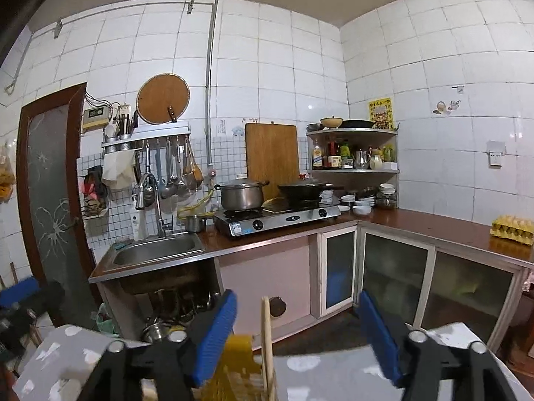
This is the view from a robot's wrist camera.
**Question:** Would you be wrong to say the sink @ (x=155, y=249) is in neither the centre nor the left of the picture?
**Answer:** yes

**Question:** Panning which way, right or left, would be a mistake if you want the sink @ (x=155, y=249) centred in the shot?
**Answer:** right

